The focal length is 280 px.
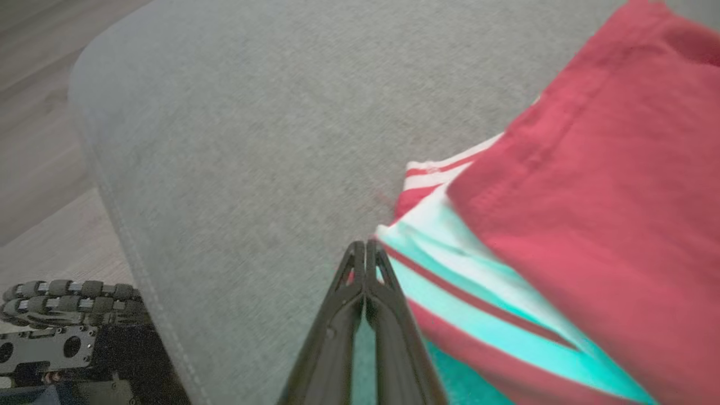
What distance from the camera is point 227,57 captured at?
0.21 m

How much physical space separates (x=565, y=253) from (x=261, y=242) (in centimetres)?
12.9

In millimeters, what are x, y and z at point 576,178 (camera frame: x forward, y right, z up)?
(95, 75, 16)

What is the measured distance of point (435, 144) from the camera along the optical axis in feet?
0.46

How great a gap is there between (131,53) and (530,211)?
14.01 inches

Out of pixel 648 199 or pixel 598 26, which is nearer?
pixel 648 199

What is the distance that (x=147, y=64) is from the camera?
0.24 metres

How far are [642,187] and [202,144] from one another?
22.1cm

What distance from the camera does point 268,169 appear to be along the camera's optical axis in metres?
0.16

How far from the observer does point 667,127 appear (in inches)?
3.61

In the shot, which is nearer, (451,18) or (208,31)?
(451,18)

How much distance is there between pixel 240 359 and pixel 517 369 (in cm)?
11.5

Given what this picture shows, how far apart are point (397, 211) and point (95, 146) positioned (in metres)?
0.26

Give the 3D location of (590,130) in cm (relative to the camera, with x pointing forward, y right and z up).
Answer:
(10.0, 8.5, 3.5)

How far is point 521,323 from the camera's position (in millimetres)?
88

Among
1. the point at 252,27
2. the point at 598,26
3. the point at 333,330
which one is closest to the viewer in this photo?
the point at 333,330

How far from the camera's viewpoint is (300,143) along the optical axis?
15.9 cm

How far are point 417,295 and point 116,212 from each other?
0.21m

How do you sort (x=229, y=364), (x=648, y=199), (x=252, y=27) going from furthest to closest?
1. (x=252, y=27)
2. (x=229, y=364)
3. (x=648, y=199)

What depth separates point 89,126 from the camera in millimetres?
228

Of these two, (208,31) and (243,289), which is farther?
(208,31)

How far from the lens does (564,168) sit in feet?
0.32

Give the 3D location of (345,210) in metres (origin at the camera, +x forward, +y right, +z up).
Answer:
(0.136, -0.008, 0.007)
